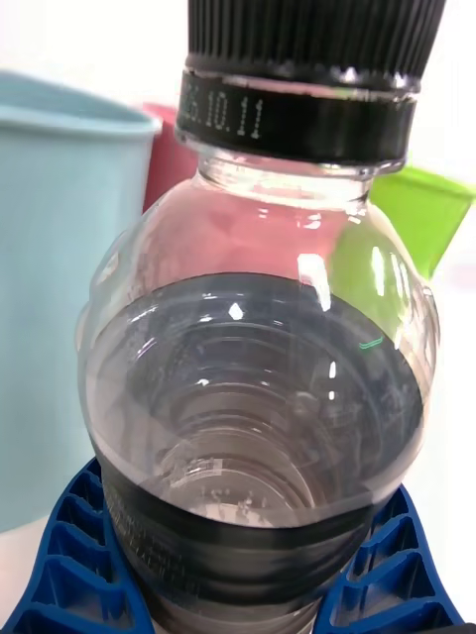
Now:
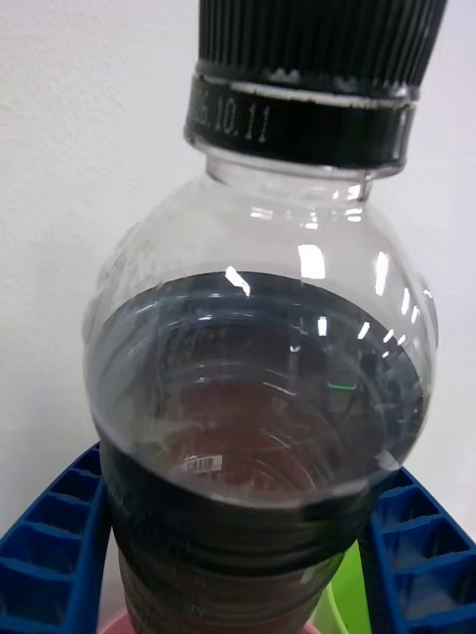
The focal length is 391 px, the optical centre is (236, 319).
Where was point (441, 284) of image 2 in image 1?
out of view
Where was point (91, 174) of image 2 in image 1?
out of view
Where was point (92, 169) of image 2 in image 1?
out of view
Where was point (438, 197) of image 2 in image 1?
out of view
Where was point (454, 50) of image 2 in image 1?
out of view
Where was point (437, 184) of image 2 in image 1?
out of view
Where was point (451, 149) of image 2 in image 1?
out of view
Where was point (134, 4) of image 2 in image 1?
out of view
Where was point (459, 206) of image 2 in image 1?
out of view
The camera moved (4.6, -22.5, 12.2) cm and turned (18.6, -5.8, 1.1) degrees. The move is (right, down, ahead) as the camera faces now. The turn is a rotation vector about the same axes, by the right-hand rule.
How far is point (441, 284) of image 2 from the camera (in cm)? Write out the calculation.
Match in image 1: out of view, so can't triangulate
Depth by eye ≈ 34.3 cm
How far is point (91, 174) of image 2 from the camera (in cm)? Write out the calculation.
Match in image 1: out of view, so can't triangulate
Depth by eye ≈ 21.4 cm
